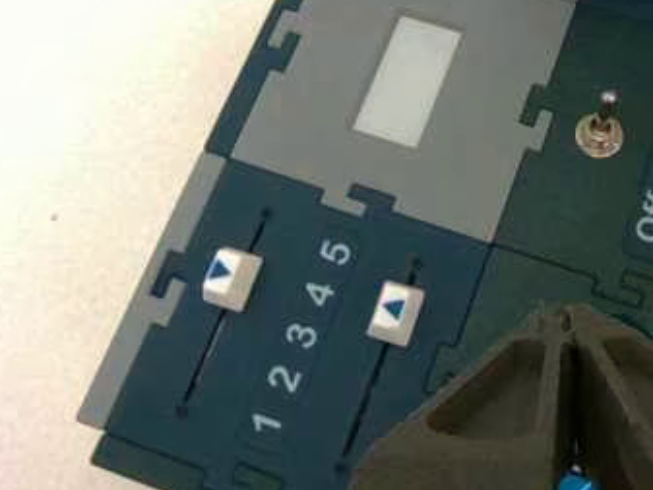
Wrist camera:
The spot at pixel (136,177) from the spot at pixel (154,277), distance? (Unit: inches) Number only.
4.8
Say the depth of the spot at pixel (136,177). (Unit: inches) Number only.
16.4
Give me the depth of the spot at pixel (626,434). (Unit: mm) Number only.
90
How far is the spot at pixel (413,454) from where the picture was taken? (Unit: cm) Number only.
8.5
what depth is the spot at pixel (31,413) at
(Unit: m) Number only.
0.398
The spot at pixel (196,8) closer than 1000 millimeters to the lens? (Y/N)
Y.
